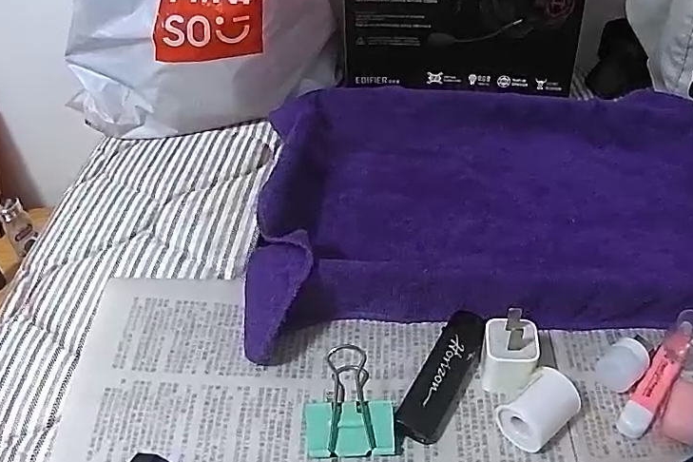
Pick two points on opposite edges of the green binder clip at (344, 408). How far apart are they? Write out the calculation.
True size ~ 4.4 cm
Endpoints: (304, 412), (393, 405)
Size in pixels = sqrt((393 - 304)**2 + (412 - 405)**2) = 89 px
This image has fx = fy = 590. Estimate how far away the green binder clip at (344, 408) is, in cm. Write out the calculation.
Distance from the camera = focal length * true size / size in pixels = 590 * 4.4 / 89 = 29.2 cm
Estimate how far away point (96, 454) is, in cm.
25.6
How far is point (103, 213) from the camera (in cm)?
39.3
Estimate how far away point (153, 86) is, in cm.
41.6
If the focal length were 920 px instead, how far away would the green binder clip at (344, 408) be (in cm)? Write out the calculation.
Distance from the camera = focal length * true size / size in pixels = 920 * 4.4 / 89 = 45.5 cm
